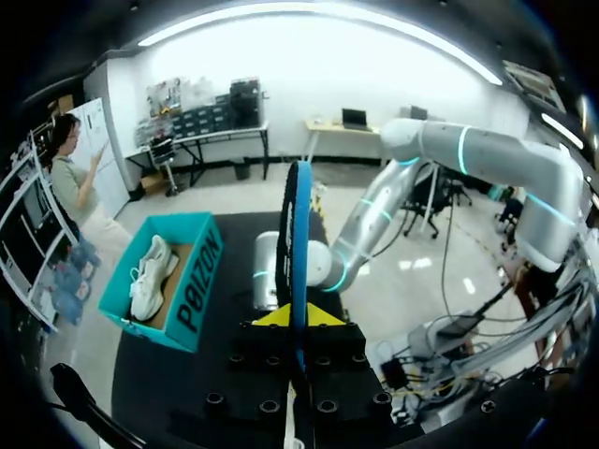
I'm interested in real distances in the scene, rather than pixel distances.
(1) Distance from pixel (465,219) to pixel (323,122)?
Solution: 245 cm
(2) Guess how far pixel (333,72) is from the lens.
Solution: 207 cm
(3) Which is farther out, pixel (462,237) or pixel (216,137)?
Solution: pixel (216,137)
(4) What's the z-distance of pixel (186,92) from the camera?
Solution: 185 cm
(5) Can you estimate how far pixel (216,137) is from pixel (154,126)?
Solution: 112 cm
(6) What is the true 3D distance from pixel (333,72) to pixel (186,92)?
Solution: 202 cm
